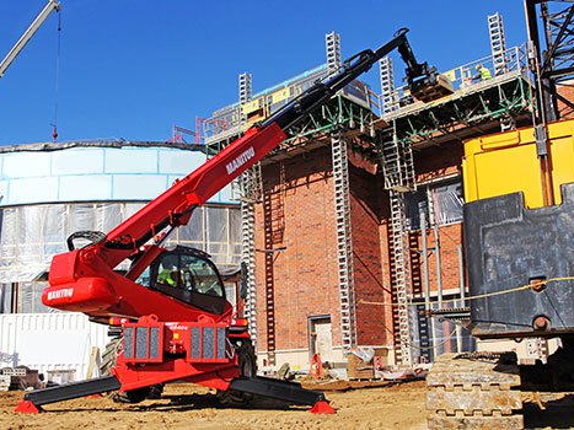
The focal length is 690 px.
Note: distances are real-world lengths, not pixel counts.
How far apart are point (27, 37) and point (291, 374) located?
75.1ft

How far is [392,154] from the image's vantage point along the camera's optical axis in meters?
23.8

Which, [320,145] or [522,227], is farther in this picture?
[320,145]

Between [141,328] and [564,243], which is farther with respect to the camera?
[141,328]

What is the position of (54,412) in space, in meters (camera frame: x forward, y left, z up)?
(11.70, 3.99, -3.39)

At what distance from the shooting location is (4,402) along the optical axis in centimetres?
1474

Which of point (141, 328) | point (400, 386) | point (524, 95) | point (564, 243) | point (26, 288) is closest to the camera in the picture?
point (564, 243)

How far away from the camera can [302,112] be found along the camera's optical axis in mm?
16106

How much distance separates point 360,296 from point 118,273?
12512mm

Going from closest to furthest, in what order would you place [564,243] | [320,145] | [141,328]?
[564,243]
[141,328]
[320,145]

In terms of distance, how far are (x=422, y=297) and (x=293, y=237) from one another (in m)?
5.22

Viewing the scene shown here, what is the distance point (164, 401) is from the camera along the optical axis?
13.9 m

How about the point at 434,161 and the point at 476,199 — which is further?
the point at 434,161

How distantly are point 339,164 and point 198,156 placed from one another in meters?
10.6

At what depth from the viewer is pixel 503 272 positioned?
5.68m

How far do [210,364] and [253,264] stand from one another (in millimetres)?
14703

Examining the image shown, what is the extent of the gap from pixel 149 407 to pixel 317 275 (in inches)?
491

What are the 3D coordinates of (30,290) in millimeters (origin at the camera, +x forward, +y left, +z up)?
(29446, 11109, -3268)

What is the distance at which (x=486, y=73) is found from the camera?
22149 millimetres

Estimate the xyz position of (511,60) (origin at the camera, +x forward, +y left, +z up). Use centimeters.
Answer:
(2122, -690, 473)

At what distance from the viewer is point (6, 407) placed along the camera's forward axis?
13.3 metres

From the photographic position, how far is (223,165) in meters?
14.1

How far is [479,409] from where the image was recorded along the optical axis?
6.42 m
